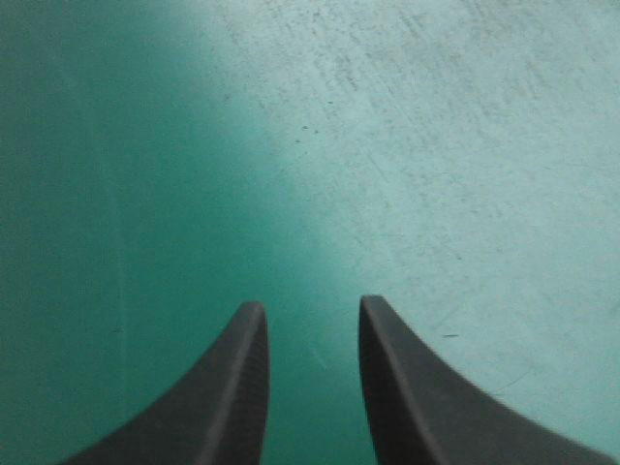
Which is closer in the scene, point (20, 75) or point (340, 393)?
point (340, 393)

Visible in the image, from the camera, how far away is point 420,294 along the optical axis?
1.060 ft

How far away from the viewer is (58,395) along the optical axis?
1.158ft

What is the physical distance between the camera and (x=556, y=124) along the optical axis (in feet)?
1.136

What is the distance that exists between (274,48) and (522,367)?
0.316 metres

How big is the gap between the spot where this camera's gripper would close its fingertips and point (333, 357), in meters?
0.213

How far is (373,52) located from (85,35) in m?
0.288

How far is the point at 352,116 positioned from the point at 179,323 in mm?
207

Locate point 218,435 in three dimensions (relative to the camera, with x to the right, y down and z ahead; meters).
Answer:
(-0.012, 0.031, 0.066)

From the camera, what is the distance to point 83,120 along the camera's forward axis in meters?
0.441

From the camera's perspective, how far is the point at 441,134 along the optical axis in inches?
14.26

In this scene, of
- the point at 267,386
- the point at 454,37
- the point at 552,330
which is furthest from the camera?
the point at 454,37

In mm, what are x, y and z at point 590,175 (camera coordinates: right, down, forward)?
(193, -22, 328)

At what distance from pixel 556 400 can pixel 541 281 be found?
0.071 m

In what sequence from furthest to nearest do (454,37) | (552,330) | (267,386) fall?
(454,37) > (552,330) > (267,386)

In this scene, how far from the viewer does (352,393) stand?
31.0 centimetres

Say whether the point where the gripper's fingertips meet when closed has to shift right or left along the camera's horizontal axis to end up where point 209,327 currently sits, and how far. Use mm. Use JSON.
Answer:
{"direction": "left", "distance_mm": 71}

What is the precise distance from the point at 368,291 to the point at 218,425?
0.270 m

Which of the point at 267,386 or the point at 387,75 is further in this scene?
the point at 387,75

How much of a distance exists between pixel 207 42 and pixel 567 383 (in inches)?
15.30

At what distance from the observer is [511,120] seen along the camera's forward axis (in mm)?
355

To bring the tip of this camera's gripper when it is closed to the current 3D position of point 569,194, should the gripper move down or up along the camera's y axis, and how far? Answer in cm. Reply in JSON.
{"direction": "up", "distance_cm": 4.1}

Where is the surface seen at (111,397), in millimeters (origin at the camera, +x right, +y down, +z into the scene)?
(-138, 135, 344)

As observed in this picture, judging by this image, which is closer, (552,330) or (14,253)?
(552,330)

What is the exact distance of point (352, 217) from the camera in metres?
0.353

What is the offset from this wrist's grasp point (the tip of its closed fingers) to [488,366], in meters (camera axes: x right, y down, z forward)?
(0.111, 0.067, 0.179)

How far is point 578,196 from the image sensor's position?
32.5cm
